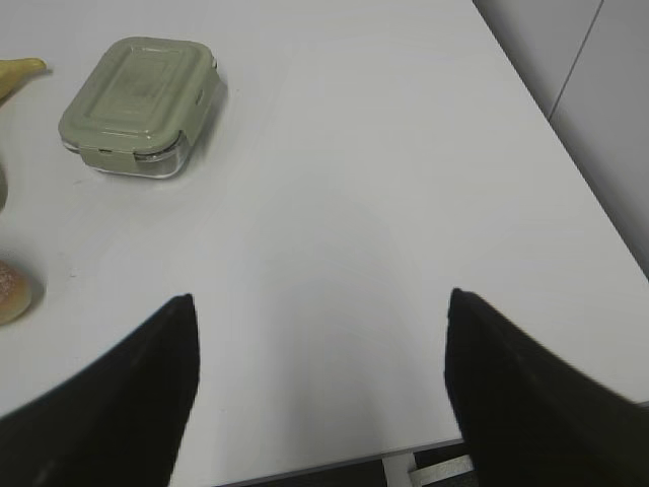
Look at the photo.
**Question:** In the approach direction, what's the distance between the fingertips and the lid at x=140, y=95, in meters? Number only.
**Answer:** 0.326

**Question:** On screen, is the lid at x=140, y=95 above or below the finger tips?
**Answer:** Above

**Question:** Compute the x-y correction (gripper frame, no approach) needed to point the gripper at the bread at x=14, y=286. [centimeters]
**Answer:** left: 20.4, down: 10.5

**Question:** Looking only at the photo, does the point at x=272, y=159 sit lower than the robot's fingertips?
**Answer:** No

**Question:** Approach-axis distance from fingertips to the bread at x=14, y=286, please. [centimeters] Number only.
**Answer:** 19.8

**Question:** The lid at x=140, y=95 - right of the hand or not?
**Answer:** No

